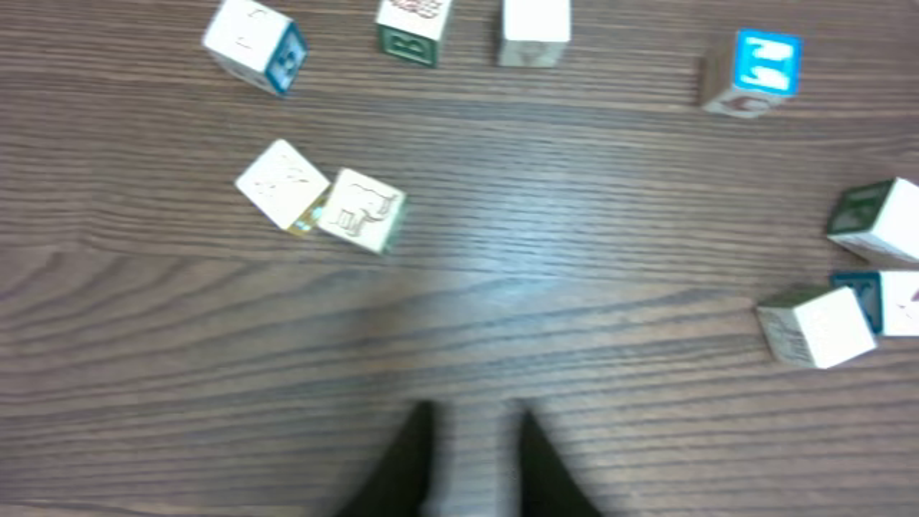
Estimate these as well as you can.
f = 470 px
A gripper closing on the hammer-print cube at pixel (751, 69) needs an opening of about 4.5 cm.
A grasp on the pale wooden cube at pixel (282, 184) requires a jaw opening of about 3.6 cm.
A straight line from the hammer-print cube at pixel (751, 69) to the pale wooden cube at pixel (282, 184) would be 22.3 cm long.
